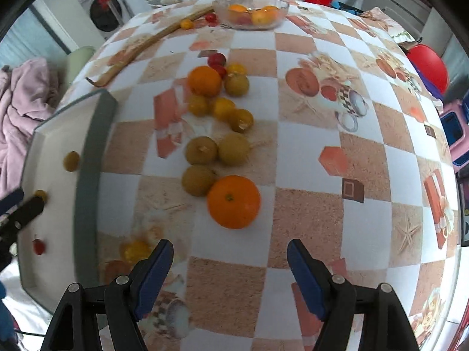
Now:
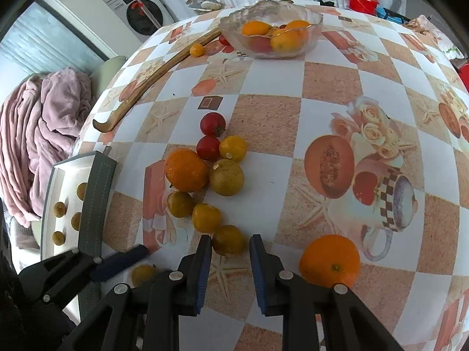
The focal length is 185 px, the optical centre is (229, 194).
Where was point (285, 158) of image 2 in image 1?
[272, 78]
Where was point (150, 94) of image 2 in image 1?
[145, 55]
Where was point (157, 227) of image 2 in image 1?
[173, 132]
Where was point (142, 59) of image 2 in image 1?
[126, 36]
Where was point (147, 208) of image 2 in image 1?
[160, 122]
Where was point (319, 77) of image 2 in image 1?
[285, 40]
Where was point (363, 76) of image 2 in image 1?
[316, 41]
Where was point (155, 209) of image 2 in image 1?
[170, 120]
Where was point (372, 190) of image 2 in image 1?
[334, 94]
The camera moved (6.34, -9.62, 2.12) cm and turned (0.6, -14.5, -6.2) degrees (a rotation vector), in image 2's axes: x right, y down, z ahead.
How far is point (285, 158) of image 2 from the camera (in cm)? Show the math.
Same point in image 1: (272, 78)
Lens distortion: too large to triangulate
Depth ≈ 14.0 cm
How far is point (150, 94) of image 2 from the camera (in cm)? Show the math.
Same point in image 1: (145, 55)
Lens distortion: too large to triangulate
Depth ≈ 23.1 cm
